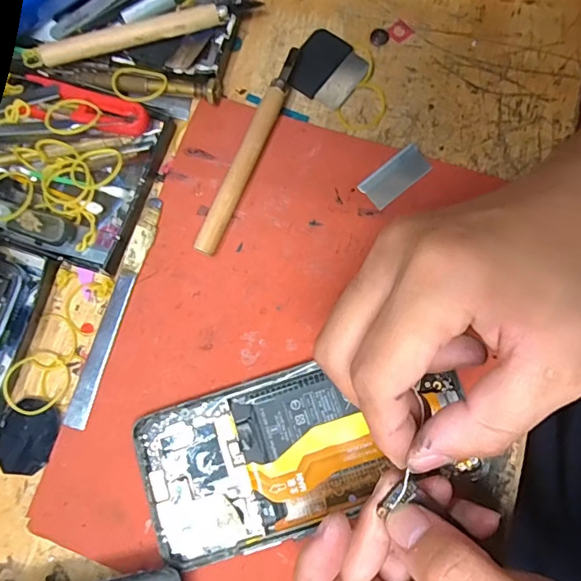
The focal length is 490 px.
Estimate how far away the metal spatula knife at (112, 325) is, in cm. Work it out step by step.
Opposite edges: (157, 197), (71, 428)
Actual size parallel to the image plane ≈ 13.0 cm
Size in the image = √((157 − 71)² + (428 − 197)²) = 246 px
Depth = focal length × actual size ÷ size in the image = 490 × 13.0 ÷ 246 = 25.9 cm
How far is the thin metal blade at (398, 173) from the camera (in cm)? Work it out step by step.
Opposite edges: (368, 199), (423, 154)
Actual size parallel to the image plane ≈ 3.8 cm
Size in the image = √((423 − 368)² + (199 − 154)²) = 71 px
Depth = focal length × actual size ÷ size in the image = 490 × 3.8 ÷ 71 = 26.2 cm
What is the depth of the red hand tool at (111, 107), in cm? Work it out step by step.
Opposite edges: (25, 79), (148, 114)
Actual size parallel to the image plane ≈ 7.1 cm
Size in the image = √((148 − 25)² + (114 − 79)²) = 128 px
Depth = focal length × actual size ÷ size in the image = 490 × 7.1 ÷ 128 = 27.2 cm
